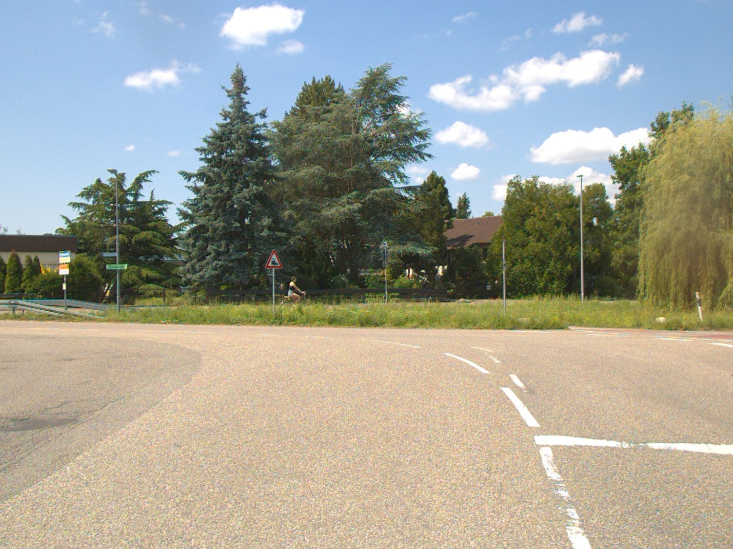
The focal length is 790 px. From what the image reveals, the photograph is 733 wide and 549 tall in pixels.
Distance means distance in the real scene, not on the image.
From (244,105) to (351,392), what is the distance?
42699mm

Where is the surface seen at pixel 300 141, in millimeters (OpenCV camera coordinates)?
(-5054, -9647, 59707)

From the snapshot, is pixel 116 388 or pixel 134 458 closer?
pixel 134 458

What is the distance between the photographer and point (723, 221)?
3523cm

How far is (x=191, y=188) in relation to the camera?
5134cm

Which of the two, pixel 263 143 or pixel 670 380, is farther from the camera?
pixel 263 143

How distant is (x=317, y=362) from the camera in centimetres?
1337

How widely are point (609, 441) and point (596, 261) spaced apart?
54567 millimetres

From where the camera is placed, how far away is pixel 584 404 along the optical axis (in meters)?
9.39

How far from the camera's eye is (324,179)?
5641 cm

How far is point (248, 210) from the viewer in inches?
1931

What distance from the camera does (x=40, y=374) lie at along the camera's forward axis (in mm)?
12014

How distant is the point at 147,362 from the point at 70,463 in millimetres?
7031

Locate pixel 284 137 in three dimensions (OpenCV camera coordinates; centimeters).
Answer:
(-616, -984, 5932)

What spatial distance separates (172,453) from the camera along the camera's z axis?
267 inches

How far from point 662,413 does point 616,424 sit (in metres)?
0.95

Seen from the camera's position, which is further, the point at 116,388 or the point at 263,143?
the point at 263,143

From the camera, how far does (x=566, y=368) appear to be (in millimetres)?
12655

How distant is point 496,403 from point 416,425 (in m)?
1.71

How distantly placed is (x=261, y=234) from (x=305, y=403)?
39.2 m

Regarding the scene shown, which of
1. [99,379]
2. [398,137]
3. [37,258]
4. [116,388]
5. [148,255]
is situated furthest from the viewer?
[148,255]

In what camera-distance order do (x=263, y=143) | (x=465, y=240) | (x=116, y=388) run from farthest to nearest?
(x=465, y=240) → (x=263, y=143) → (x=116, y=388)

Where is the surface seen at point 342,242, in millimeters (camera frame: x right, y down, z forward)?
(-1822, -2299, 59892)
